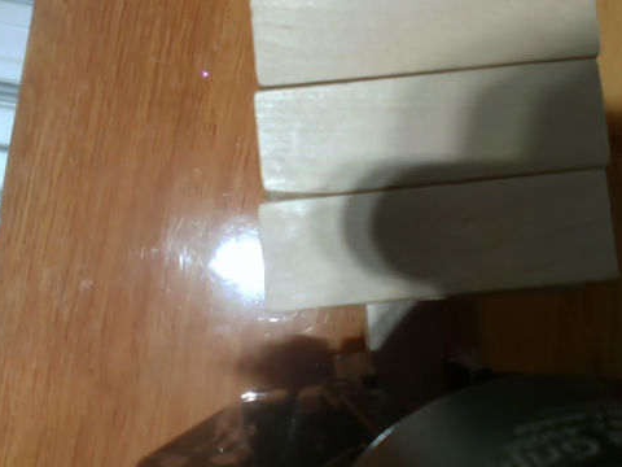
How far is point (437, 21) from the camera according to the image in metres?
0.128

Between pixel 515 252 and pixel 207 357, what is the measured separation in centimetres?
15.2

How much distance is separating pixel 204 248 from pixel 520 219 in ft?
0.485

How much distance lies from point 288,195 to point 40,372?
6.63 inches

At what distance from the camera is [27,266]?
244 millimetres

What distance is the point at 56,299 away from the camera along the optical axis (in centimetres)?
24.3

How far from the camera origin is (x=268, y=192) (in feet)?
0.423

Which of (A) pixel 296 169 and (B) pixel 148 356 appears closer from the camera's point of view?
(A) pixel 296 169

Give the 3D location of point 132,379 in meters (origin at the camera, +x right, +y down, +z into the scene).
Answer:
(-0.074, 0.060, 0.242)

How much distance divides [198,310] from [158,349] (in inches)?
0.90

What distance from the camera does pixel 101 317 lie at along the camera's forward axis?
0.796 ft

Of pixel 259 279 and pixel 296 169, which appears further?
pixel 259 279

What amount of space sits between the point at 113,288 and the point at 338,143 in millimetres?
151

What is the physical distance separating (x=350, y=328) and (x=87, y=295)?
0.361 feet

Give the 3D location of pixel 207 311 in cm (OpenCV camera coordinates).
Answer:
(-4.3, 3.3, 24.3)

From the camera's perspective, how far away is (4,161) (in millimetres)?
247

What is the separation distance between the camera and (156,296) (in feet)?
0.797

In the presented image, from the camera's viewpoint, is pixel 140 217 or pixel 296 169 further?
pixel 140 217

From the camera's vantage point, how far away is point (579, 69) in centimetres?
12.7

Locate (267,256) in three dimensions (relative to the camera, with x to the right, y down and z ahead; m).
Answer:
(-0.009, 0.005, 0.127)

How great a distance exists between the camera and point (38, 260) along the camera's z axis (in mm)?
244
